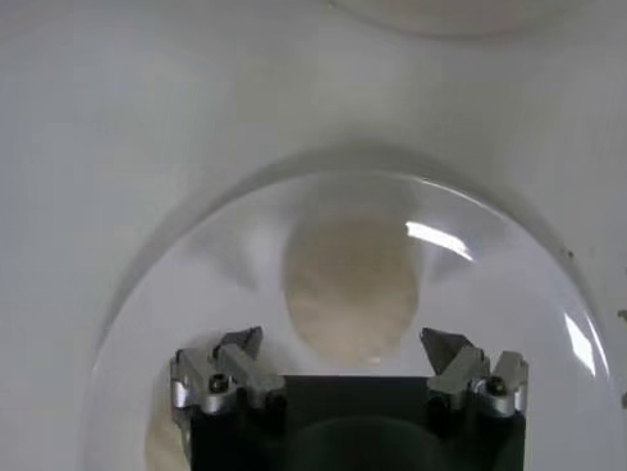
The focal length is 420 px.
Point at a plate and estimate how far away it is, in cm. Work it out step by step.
Location: (499, 295)
Edges: (114, 320), (593, 320)
Size in the image = 593 - 114 = 479 px
Actual size ~ 29.1 cm
Depth = focal length * actual size / size in the image = 420 * 29.1 / 479 = 25.5 cm
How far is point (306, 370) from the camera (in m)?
0.256
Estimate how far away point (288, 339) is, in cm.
25.5
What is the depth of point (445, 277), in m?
0.258
